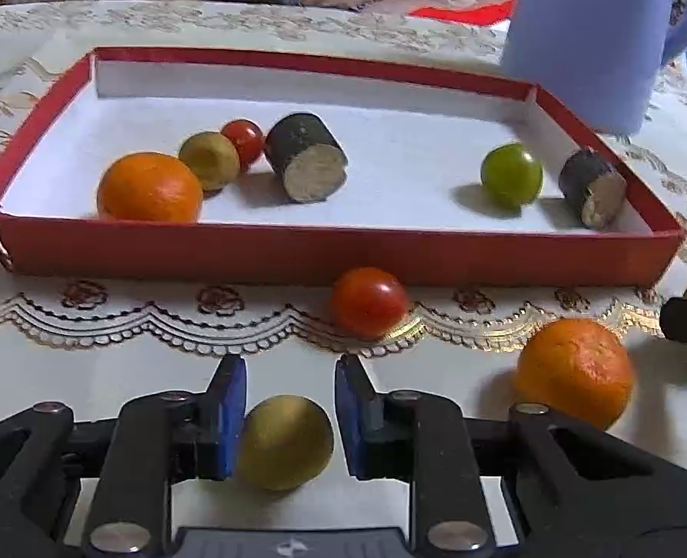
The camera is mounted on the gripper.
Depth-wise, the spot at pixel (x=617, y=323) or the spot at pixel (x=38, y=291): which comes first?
The spot at pixel (x=38, y=291).
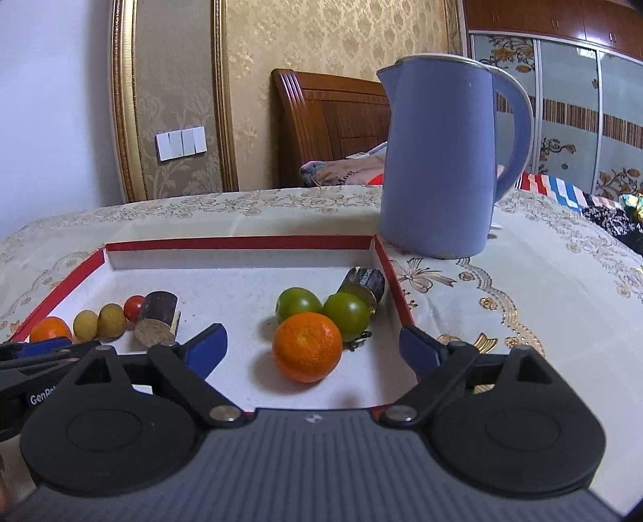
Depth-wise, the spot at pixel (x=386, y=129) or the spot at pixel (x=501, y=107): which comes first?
The spot at pixel (x=386, y=129).
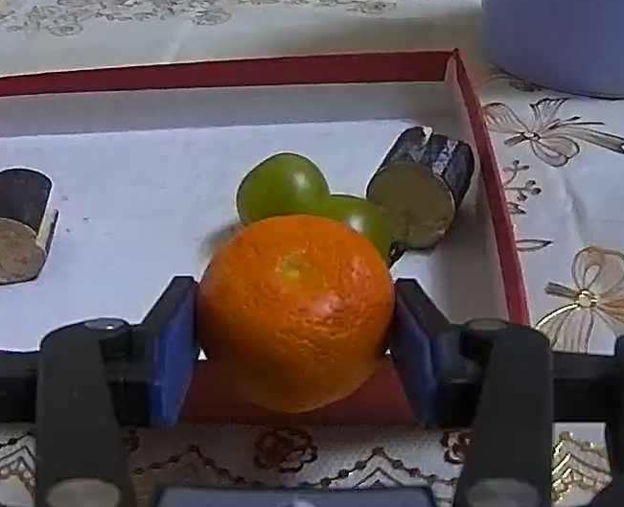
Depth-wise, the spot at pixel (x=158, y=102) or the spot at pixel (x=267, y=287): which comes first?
The spot at pixel (x=267, y=287).
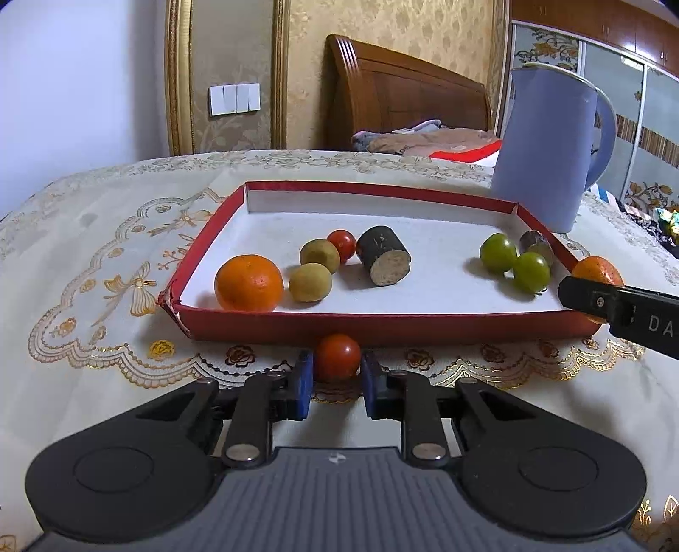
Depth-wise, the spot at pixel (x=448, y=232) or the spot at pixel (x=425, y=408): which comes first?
The spot at pixel (x=425, y=408).
